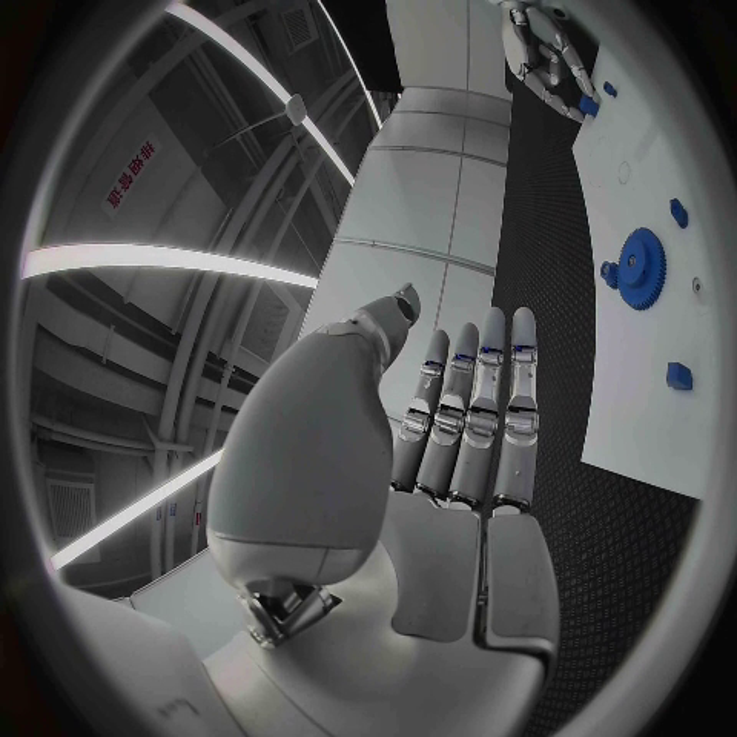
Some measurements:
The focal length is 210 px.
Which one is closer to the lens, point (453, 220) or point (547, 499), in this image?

Point (547, 499) is closer to the camera.

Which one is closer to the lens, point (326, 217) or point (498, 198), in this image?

Point (498, 198) is closer to the camera.

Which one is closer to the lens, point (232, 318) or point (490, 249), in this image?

Point (490, 249) is closer to the camera.

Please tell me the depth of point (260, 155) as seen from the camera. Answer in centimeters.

Roughly 186.4 cm.

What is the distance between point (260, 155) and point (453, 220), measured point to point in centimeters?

The distance is about 251.3 cm.

